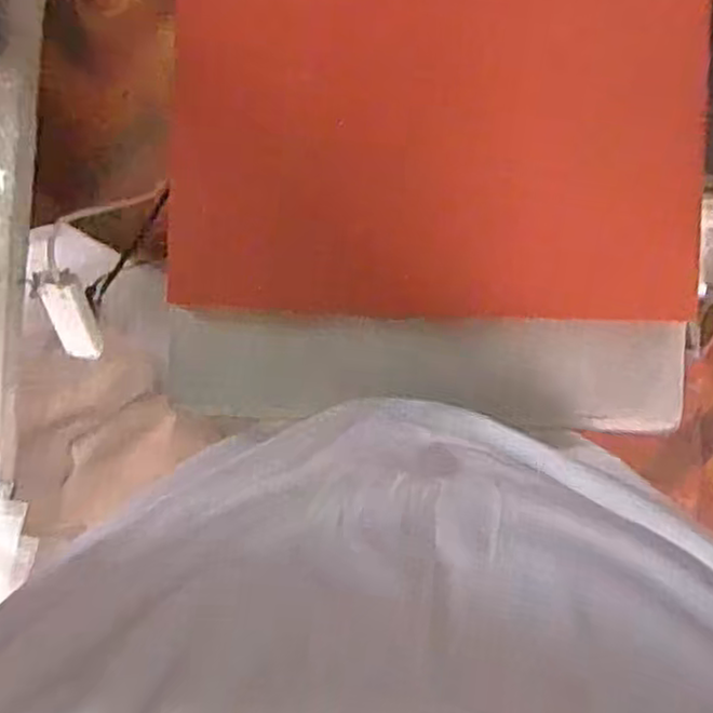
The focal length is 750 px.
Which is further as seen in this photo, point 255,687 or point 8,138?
point 8,138

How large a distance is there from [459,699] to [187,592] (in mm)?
98

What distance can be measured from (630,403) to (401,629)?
1.337ft

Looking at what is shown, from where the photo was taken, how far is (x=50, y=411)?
1.03 metres

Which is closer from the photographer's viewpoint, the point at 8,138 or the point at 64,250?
the point at 8,138

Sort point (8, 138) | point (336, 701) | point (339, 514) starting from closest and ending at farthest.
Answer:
1. point (336, 701)
2. point (339, 514)
3. point (8, 138)

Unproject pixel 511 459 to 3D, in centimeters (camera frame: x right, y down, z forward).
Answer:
(8.8, 5.8, 42.7)

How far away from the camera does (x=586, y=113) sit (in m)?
0.62

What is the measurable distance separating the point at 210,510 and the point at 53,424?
809 millimetres

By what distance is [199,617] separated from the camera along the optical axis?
0.834 feet

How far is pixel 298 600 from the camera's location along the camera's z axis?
0.27m

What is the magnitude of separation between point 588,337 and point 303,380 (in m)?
0.23

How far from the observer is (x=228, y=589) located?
0.875 ft

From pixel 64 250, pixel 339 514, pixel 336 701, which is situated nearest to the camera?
pixel 336 701

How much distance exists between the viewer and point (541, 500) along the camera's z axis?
1.156 ft

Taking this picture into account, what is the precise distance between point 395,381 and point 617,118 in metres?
0.28

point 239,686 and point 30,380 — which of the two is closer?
point 239,686

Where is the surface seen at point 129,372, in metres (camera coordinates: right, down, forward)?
(-0.331, 0.023, 1.096)

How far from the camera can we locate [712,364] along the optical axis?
5.088 ft

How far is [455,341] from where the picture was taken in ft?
2.06

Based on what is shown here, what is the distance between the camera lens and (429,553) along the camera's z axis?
0.30 m

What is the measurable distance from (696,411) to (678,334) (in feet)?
3.29

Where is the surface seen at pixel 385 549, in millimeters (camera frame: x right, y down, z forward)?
(11, 77, 302)
